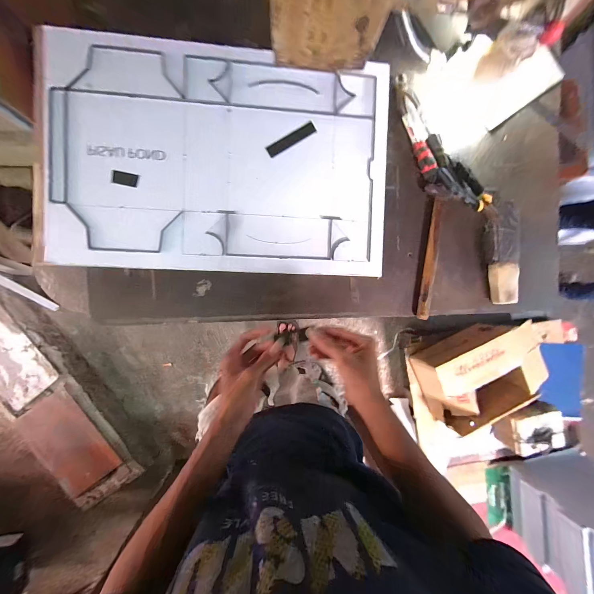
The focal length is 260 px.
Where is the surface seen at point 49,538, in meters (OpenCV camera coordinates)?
(-1.203, 1.174, 1.270)

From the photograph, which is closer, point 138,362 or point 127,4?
point 127,4

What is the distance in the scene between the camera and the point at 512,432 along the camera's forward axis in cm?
115.5

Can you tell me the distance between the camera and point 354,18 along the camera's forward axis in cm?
27.8

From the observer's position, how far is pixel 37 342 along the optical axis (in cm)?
108.2

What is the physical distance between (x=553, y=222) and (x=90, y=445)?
5.669 ft

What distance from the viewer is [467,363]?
1.024 meters

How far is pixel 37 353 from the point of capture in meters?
1.068

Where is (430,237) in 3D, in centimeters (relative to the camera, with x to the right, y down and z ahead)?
(27.7, -12.4, 54.1)

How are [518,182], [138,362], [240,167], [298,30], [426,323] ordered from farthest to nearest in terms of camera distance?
[426,323] → [138,362] → [518,182] → [240,167] → [298,30]

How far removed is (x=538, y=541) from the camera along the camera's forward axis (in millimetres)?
1148

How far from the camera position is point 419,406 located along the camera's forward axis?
1.222 metres

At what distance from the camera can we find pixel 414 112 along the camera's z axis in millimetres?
526

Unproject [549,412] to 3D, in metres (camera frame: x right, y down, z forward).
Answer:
(1.106, 0.506, 1.143)

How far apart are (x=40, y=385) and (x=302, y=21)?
146.8cm

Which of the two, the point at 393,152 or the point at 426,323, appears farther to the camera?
the point at 426,323

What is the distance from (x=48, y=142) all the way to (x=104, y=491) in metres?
1.336

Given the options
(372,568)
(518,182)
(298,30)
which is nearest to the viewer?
(372,568)

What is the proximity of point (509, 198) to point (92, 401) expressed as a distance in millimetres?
1610

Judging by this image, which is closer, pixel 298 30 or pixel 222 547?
pixel 222 547

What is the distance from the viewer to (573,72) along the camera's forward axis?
3.746 ft

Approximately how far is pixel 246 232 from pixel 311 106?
0.273 metres

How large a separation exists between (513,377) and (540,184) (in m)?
0.873
